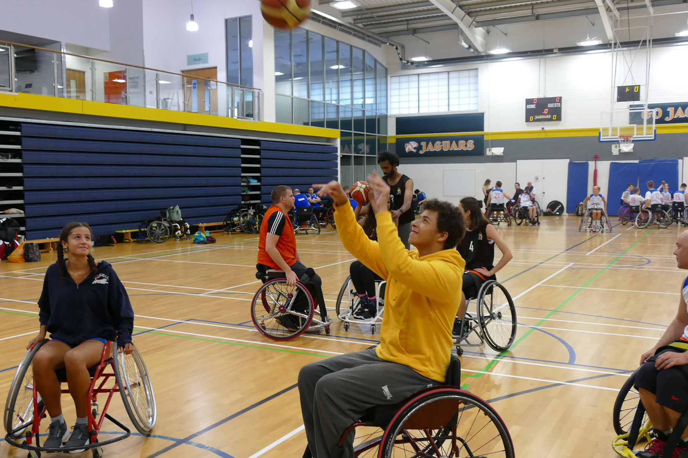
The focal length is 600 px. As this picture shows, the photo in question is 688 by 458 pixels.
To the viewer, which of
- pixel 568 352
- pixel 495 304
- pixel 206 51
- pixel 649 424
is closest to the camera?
pixel 649 424

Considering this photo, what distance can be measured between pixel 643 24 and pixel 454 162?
8500 mm

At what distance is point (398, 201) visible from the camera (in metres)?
5.76

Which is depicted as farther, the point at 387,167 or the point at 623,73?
the point at 623,73

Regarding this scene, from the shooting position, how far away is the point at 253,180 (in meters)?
17.5

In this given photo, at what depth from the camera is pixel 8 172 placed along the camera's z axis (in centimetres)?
1143

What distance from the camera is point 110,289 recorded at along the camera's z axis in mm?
3081

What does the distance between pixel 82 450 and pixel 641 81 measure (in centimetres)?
2332

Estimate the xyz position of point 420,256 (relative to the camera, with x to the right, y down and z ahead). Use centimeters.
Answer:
(32, 12, 251)

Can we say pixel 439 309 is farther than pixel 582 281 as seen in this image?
No

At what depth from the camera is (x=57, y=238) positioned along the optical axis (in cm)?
1196

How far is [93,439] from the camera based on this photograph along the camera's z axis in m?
2.87

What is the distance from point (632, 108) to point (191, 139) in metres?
13.7

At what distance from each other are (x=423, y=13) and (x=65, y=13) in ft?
38.8

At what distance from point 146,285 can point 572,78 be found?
64.8 feet

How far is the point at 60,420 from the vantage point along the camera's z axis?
2.92 meters

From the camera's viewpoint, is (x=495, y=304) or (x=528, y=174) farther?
(x=528, y=174)

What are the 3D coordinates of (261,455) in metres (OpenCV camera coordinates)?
(-0.40, 1.11, 2.92)

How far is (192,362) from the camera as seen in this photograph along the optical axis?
4506 millimetres

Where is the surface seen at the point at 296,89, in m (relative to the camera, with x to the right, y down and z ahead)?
(-1.57, -4.67, 19.88)

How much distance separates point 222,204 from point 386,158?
1156cm

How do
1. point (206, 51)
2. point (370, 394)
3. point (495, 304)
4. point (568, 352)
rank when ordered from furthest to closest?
point (206, 51) > point (495, 304) > point (568, 352) > point (370, 394)

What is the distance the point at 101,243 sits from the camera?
13.2 m
